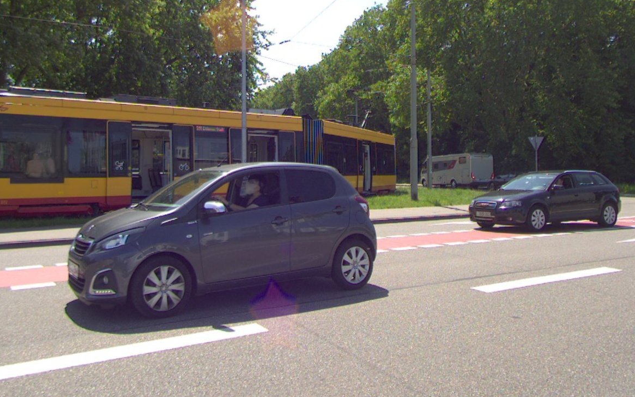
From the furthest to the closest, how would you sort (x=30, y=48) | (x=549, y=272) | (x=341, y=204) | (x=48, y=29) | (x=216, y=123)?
(x=48, y=29) > (x=30, y=48) > (x=216, y=123) > (x=549, y=272) > (x=341, y=204)

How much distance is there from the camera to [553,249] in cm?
945

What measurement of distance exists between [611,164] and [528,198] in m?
35.5

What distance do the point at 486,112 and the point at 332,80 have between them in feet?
107

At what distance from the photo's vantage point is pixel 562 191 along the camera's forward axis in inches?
545

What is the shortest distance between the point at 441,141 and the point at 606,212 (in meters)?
44.6

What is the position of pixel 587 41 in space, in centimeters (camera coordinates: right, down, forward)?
(2159, -1224, 4449)

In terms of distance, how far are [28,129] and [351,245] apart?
13.3m

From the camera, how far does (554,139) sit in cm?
4379

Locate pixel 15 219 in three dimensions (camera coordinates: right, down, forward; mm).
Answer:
(-7478, 497, 12827)

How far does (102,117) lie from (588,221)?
13387 mm

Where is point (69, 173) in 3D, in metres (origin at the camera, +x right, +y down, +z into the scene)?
(-6.82, -0.67, 14.28)

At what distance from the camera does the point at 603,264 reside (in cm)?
805

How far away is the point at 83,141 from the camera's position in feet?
55.5

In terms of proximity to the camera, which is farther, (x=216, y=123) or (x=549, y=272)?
(x=216, y=123)

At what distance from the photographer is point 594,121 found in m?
44.6

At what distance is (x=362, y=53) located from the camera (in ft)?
233

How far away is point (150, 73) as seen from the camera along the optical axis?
94.6ft

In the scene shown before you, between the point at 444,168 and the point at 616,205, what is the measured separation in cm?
3181

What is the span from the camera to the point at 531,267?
7.74 meters

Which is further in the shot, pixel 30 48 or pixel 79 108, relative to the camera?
pixel 30 48

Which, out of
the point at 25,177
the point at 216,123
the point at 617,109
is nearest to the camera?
the point at 25,177

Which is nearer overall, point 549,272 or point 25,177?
point 549,272
